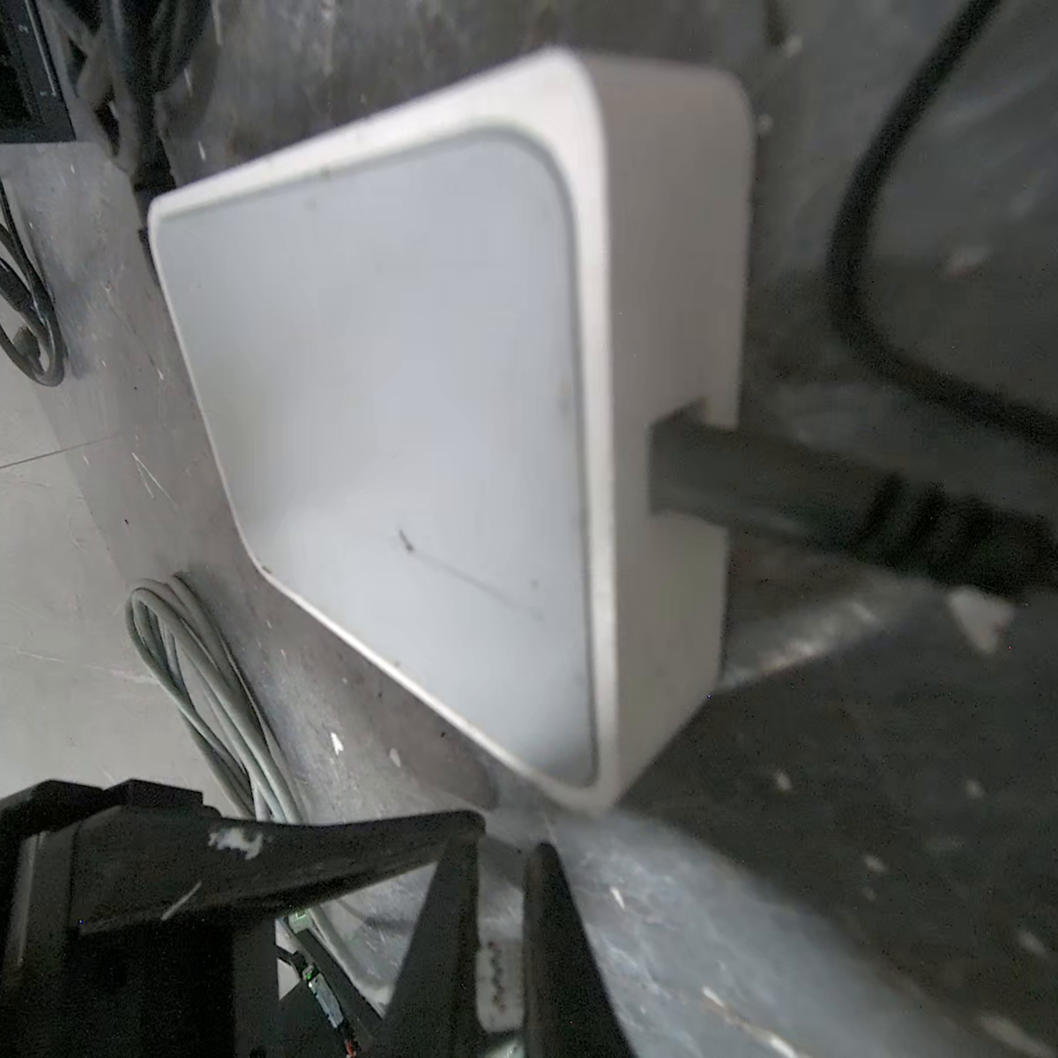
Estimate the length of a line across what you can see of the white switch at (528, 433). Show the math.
Physical span ~ 6.4 cm
Edge pixels: (424, 97), (635, 778)
Apparent span = sqrt((635 - 424)**2 + (778 - 97)**2) = 713 px
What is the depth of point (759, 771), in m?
0.076
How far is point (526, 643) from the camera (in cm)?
6.4
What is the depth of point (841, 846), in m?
0.071
